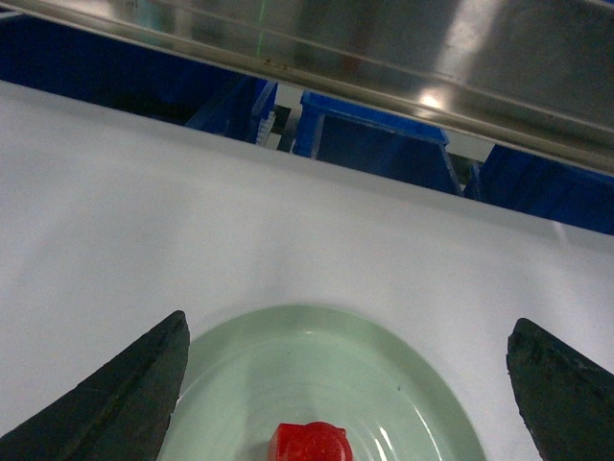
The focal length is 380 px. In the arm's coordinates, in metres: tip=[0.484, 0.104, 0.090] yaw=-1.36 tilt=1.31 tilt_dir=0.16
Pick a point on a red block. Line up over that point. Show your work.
Red block: at (311, 444)
Spot straight below the gripper: (297, 423)
Offset right in the picture ≈ 0.005 m
Offset up in the picture ≈ -0.008 m
Picture right, in the arm's axes = (cos(yaw), sin(yaw)) = (cos(-1.36), sin(-1.36)) = (0.209, -0.978)
Picture up, in the arm's axes = (-sin(yaw), cos(yaw)) = (0.978, 0.209)
Move = offset right × picture right + offset up × picture up = 0.005 × (0.209, -0.978) + (-0.008) × (0.978, 0.209) = (-0.007, -0.007) m
New position = tip + move = (0.484, 0.104) + (-0.007, -0.007) = (0.477, 0.097) m
Distance to move = √((-0.007)² + (-0.007)²) = 0.010 m
Lined up before moving (within 0.02 m)? 0.010 < 0.02, so yes
